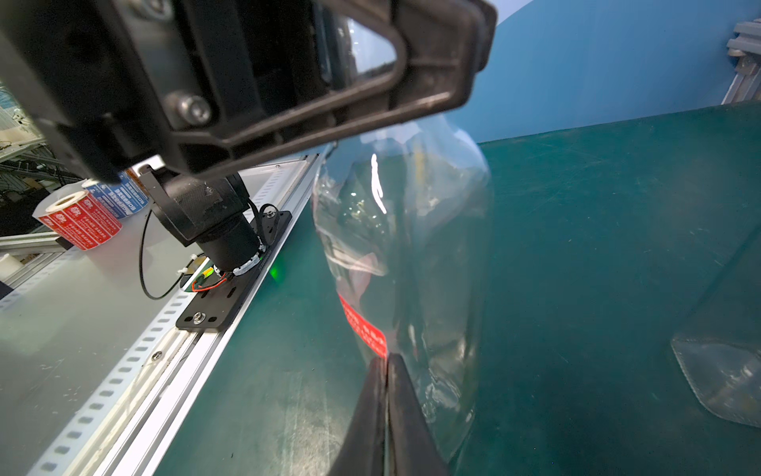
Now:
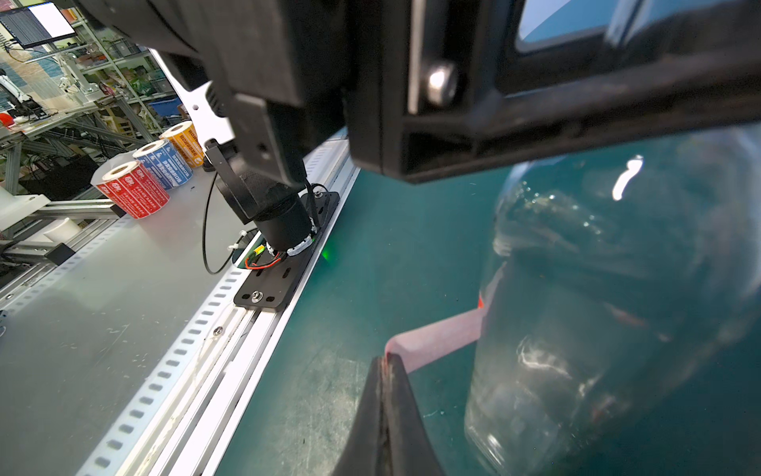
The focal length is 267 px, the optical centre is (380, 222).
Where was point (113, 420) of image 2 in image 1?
[35, 460]
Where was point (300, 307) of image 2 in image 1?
[243, 325]
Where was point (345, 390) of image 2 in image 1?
[277, 401]
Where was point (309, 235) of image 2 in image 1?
[257, 253]
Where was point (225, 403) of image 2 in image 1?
[158, 427]
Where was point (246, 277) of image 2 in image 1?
[191, 299]
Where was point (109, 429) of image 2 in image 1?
[30, 469]
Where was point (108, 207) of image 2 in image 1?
[54, 240]
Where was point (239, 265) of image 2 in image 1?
[186, 289]
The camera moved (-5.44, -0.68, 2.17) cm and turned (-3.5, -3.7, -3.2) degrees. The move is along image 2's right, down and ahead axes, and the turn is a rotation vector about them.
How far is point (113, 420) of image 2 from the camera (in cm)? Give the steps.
Same point in image 1: (35, 460)
Lens distortion: small, but non-square pixels can throw off triangulation
Depth ≈ 26.0 cm
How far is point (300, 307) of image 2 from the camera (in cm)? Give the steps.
Same point in image 1: (243, 325)
Lens distortion: small
Without the rotation = (243, 325) rotated by (3.5, 3.7, 3.2) degrees = (262, 297)
Parallax in x = 262 - 300 = -38 px
Pixels from centre = 262 - 380 = -118 px
Depth = (focal length · move right - pixels from centre · move ahead) / parallax = (267 · (-5.44) - (-118) · 2.17) / (-38) = (-1452.48 - (-256.06)) / (-38) = -1196.42 / (-38) = 31.5 cm
